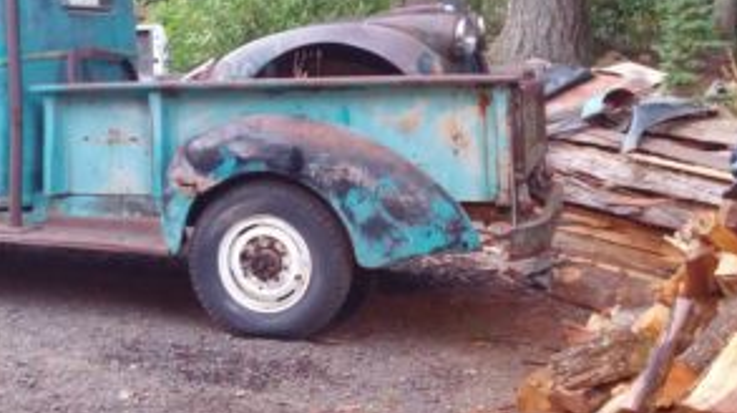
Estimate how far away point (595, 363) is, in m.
4.219
